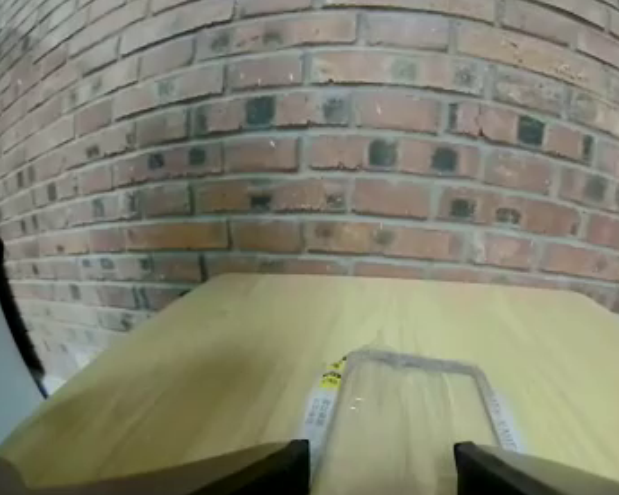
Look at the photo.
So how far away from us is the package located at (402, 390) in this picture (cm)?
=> about 13.4cm
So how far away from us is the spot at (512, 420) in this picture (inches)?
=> about 4.0in
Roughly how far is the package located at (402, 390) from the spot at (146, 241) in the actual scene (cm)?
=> about 52.1cm
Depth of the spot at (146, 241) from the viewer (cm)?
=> about 50.2cm
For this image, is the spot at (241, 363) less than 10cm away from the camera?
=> no
